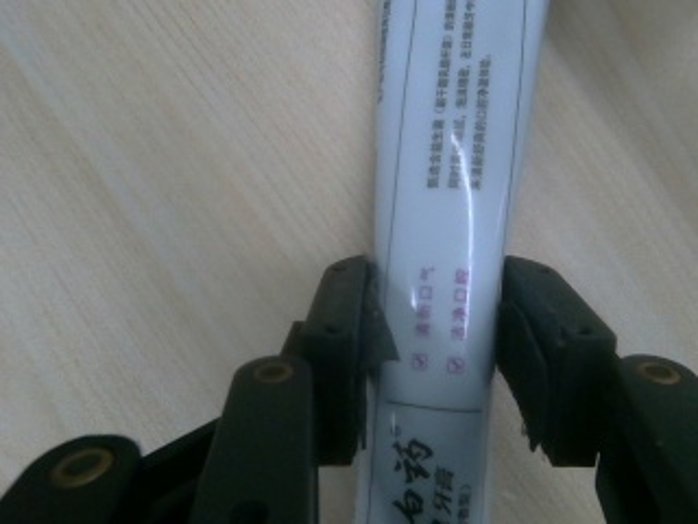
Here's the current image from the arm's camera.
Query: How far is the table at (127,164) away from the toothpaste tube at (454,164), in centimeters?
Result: ~8.6 cm
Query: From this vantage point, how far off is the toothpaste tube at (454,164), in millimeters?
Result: ~84 mm
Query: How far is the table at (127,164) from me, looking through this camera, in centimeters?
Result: ~12.5 cm
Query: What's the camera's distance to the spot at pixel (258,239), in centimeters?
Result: ~12.3 cm
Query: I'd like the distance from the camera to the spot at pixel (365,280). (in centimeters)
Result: ~9.0 cm
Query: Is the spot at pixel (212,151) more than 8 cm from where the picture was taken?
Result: yes
